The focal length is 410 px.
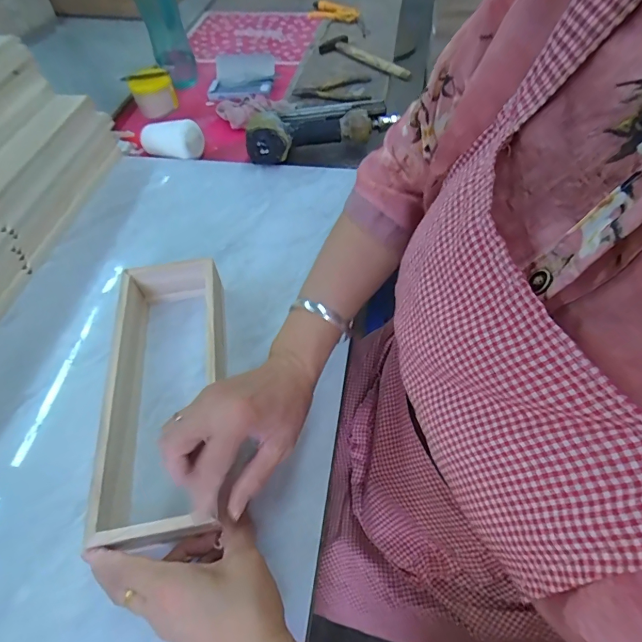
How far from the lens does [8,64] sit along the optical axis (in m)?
0.571

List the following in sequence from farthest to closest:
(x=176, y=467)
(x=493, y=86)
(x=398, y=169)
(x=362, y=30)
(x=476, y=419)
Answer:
1. (x=362, y=30)
2. (x=398, y=169)
3. (x=176, y=467)
4. (x=493, y=86)
5. (x=476, y=419)

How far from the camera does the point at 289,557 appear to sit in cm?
34.4

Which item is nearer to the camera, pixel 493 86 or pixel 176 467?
pixel 493 86

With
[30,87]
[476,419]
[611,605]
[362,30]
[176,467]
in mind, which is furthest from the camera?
[362,30]

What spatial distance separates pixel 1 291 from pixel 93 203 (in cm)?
18.7

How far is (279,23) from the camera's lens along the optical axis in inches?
40.85

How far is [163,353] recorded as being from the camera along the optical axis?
47.1 cm

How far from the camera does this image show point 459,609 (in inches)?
14.09

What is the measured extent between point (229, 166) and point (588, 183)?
1.941 feet

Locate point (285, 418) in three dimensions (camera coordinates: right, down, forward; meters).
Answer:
(-0.028, 0.078, 0.327)

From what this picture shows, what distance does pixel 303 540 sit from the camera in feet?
1.143

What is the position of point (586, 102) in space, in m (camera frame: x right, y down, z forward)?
(0.119, -0.098, 0.185)

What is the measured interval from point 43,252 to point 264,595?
0.514m

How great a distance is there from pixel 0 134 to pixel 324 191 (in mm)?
432

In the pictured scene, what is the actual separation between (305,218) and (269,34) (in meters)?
0.691

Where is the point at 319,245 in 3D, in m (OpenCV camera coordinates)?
(-0.002, -0.102, 0.555)

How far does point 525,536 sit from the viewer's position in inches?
7.20

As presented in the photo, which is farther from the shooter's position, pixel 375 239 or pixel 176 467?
pixel 375 239

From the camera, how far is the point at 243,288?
0.513m

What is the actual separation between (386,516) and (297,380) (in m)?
0.176

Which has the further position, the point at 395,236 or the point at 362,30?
the point at 362,30

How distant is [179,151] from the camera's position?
687mm
